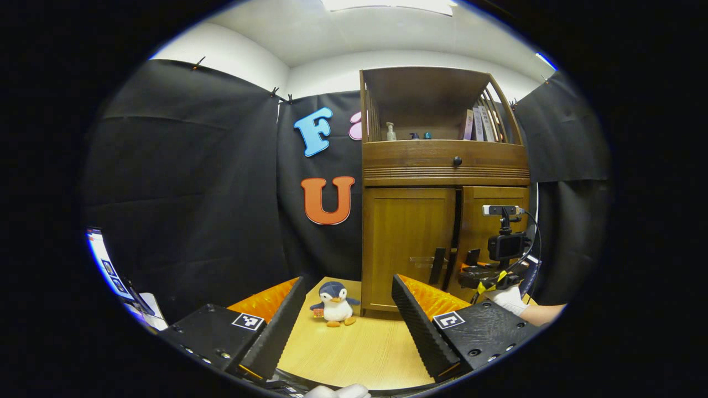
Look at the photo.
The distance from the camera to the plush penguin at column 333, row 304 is 20 inches.
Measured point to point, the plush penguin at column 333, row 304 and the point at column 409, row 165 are 22 inches apart.
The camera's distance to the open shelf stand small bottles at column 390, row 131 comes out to 29 inches.
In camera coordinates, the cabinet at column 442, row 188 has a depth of 17 inches.
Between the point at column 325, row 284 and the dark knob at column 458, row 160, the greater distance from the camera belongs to the point at column 325, row 284.
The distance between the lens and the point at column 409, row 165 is 18 inches.
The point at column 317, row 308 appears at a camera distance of 21 inches.
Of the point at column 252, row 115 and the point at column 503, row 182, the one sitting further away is the point at column 252, row 115.
